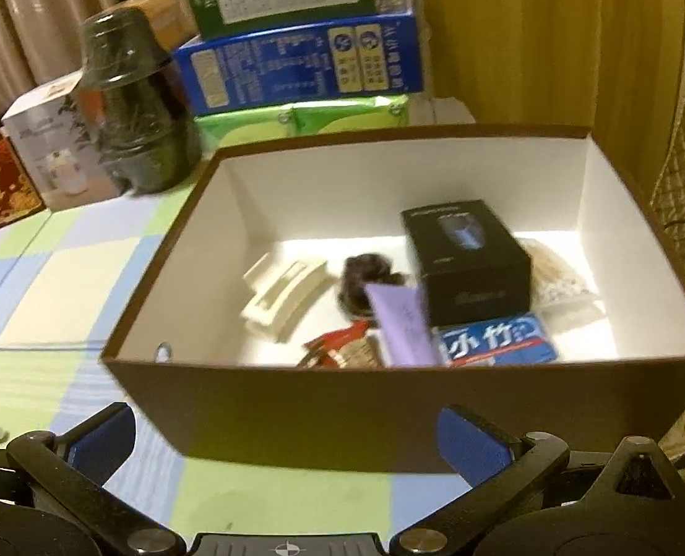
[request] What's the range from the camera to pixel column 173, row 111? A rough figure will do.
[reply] Pixel column 173, row 111 sits about 54 centimetres away.
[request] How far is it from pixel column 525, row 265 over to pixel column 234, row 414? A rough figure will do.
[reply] Roughly 21 centimetres in a straight line.
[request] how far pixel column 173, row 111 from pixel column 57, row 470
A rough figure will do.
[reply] Around 56 centimetres.
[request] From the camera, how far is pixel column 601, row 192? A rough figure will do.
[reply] The depth is 34 centimetres.
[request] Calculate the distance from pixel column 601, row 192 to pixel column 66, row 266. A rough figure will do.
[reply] ~59 centimetres
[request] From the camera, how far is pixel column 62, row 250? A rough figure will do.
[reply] Somewhere near 54 centimetres.
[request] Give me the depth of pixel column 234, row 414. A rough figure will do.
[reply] Its depth is about 25 centimetres.
